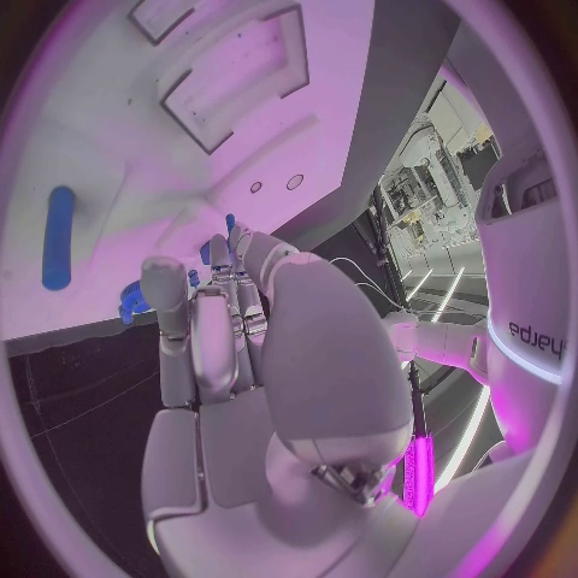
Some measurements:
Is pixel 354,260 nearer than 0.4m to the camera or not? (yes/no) No
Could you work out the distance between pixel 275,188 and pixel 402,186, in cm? 389.3cm
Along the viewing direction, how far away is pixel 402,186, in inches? 103.2in
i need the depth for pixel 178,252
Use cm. 16.3cm
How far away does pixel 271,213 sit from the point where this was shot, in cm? 21.6cm
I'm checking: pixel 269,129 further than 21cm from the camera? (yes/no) No
